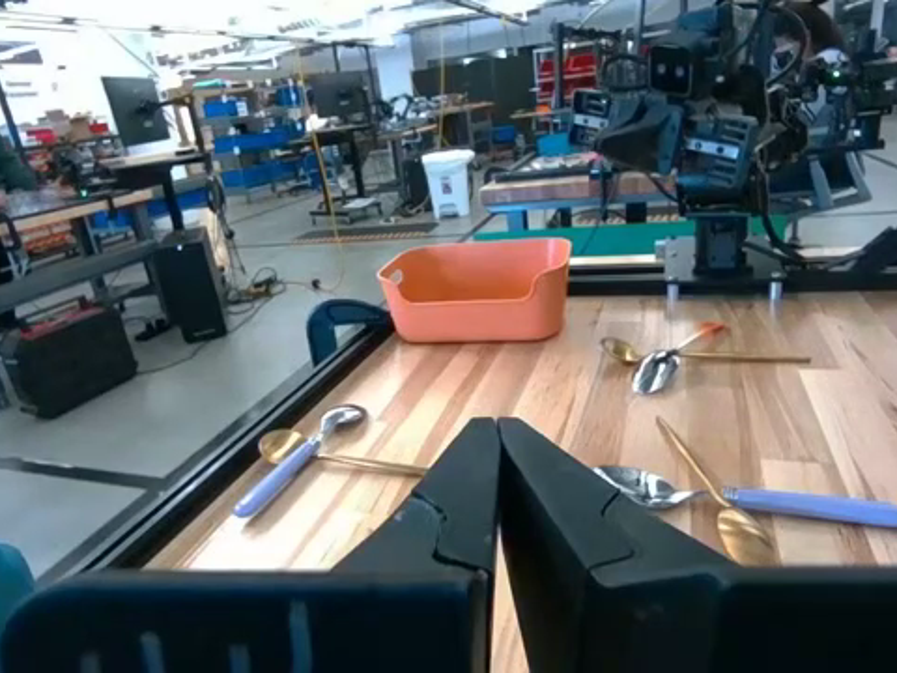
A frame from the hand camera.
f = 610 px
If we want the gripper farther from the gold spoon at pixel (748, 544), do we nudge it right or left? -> Left.
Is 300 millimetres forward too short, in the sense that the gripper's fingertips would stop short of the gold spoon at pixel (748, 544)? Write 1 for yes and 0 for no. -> 0
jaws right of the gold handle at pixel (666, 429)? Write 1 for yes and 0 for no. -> 0
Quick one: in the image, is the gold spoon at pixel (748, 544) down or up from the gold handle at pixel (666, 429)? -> Down.
